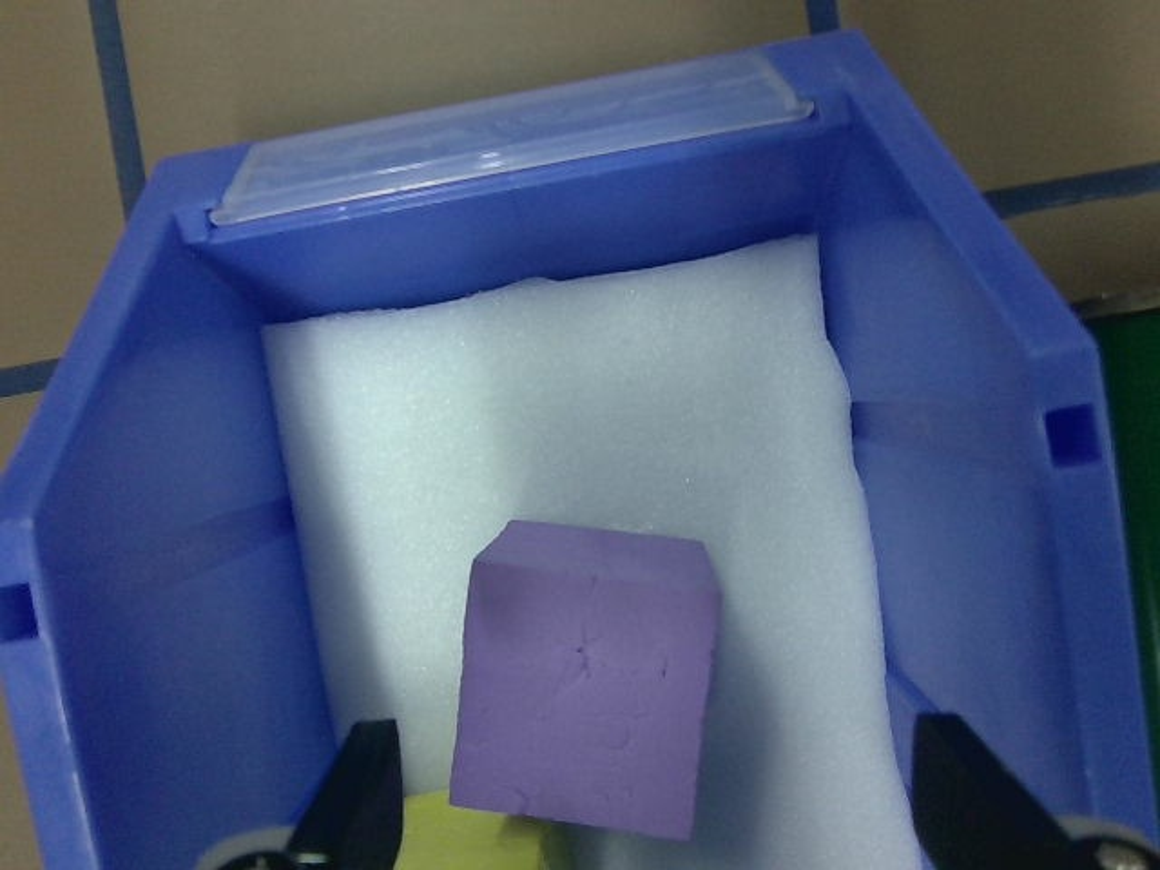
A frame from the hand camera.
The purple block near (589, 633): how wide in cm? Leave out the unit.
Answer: 5.6
